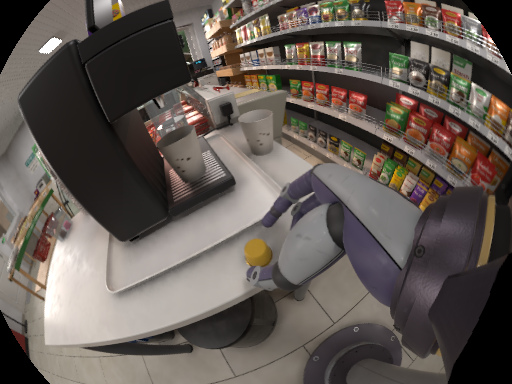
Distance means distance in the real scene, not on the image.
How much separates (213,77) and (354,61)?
10.346ft

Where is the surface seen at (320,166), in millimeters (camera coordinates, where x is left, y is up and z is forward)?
(-48, 19, 118)

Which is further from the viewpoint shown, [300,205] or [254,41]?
[254,41]

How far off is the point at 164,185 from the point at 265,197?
0.20 m

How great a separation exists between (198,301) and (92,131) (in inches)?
9.76

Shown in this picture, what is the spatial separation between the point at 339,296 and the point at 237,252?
0.86 meters

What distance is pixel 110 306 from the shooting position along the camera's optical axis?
0.16 m

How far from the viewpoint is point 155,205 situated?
0.23m

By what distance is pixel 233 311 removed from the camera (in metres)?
0.44

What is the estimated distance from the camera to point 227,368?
539mm

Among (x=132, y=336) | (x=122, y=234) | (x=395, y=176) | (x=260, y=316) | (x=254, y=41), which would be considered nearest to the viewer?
(x=132, y=336)

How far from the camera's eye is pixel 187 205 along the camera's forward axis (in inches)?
10.29

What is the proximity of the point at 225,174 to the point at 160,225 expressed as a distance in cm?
15.2

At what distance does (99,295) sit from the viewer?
6.98 inches

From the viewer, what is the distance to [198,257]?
22.0cm

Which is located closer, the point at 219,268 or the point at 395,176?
the point at 219,268

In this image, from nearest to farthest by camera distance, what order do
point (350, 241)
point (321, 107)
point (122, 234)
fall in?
point (350, 241) < point (122, 234) < point (321, 107)

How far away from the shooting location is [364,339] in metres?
0.49

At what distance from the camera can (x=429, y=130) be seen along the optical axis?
55.8 centimetres

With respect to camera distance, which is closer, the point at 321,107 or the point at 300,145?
the point at 321,107

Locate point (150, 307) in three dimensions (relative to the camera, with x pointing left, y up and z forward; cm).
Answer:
(15.0, -16.4, 16.9)

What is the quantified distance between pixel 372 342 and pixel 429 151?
39.95 inches

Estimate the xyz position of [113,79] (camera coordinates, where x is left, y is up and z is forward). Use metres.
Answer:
(0.157, 0.124, 0.109)
